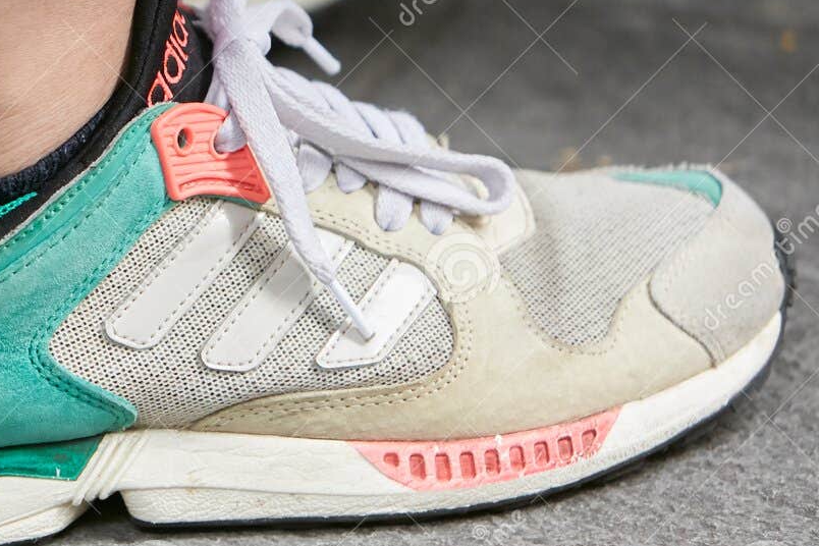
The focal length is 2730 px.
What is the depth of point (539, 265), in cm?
69.0
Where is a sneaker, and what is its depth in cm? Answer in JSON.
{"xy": [175, 316], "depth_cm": 66.2}
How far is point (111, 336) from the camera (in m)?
0.66
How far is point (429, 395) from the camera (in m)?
0.68
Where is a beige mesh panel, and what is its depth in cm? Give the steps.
Pixel: (180, 348)
Edge pixels: (50, 338), (451, 332)
Span in the image = √((451 - 50)² + (338 - 332)²) = 401 px
Actual span ≈ 9.8 cm
Depth = focal length × actual span / span in the image = 2730 × 9.8 / 401 = 66.7 cm
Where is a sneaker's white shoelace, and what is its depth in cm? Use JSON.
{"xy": [324, 126], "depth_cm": 67.0}
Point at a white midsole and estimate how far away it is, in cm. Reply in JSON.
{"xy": [163, 480], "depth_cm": 67.7}
